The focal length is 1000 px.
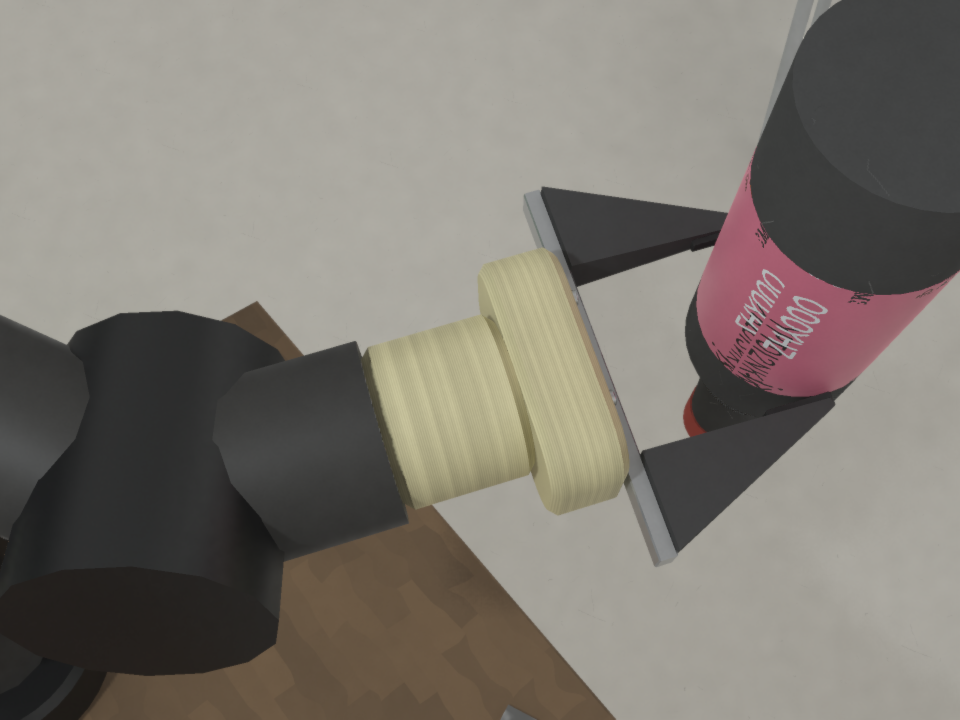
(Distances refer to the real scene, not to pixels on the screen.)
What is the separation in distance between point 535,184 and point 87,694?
1654 millimetres

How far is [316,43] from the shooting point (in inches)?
92.11

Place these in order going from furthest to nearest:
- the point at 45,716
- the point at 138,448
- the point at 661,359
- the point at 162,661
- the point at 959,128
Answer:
the point at 661,359, the point at 45,716, the point at 162,661, the point at 138,448, the point at 959,128

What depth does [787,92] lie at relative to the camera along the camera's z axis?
22.2 centimetres

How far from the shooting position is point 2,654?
473 millimetres

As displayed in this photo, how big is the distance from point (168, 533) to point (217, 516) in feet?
0.047

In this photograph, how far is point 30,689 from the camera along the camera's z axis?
1.619 ft

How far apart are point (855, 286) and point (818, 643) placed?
1352mm

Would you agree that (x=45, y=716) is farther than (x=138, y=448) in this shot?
Yes

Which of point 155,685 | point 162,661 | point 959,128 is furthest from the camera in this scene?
point 155,685

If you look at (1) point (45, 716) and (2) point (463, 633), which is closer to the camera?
(1) point (45, 716)

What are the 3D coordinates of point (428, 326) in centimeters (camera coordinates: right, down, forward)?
(-9.4, -6.1, 182.0)

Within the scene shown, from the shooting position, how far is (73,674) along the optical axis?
1.639 feet

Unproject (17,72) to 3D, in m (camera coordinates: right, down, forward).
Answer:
(-1.058, -0.658, 2.278)

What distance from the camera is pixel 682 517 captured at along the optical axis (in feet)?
0.955

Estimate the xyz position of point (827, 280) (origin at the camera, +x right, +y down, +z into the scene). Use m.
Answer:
(0.085, -0.019, 0.243)

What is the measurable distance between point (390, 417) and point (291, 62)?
2168 mm

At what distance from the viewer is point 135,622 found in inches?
10.92

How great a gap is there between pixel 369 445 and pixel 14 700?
321 mm

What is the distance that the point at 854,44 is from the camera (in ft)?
0.725

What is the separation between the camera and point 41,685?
1.623 ft

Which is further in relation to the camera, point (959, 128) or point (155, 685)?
point (155, 685)

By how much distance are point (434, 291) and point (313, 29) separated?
0.885 m
